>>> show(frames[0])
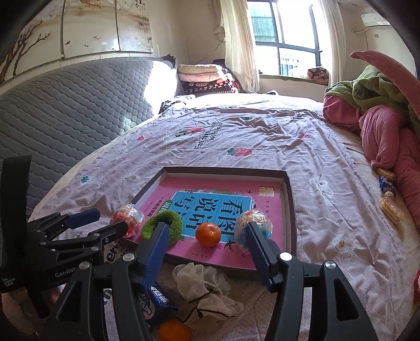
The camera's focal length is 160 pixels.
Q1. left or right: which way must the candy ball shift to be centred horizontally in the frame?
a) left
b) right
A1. b

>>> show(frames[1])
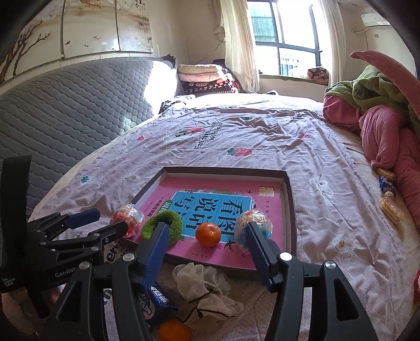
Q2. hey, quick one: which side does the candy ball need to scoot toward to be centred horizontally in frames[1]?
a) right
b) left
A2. a

